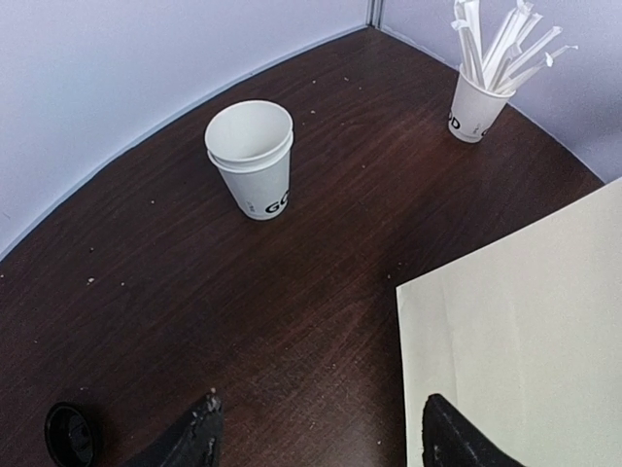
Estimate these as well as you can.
Operator: Estimate the sideways and vertical offset of the black lid at [72, 437] from the gripper's line of sight.
Robot: 0.293 meters left / 0.229 meters down.
Operator: Estimate the sideways and vertical offset of the lidless white cup at [249, 136] from the gripper's line of sight.
Robot: 0.080 meters left / 0.054 meters up.
Operator: How far ahead of the fingertips is the lidless white cup at [249, 136], measured along the gripper's pointing direction?
Robot: 0.289 meters.
